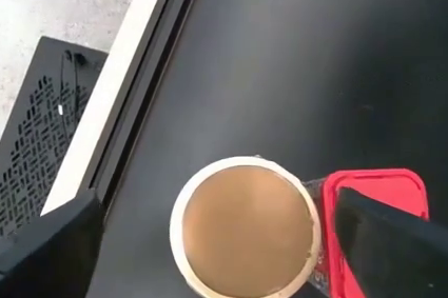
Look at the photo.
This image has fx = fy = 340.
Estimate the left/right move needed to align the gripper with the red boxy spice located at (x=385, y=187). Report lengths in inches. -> right: 3.3 inches
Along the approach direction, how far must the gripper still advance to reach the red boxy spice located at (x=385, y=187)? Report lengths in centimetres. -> 4.9 centimetres
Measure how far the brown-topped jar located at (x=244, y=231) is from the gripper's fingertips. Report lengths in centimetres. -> 1.5 centimetres
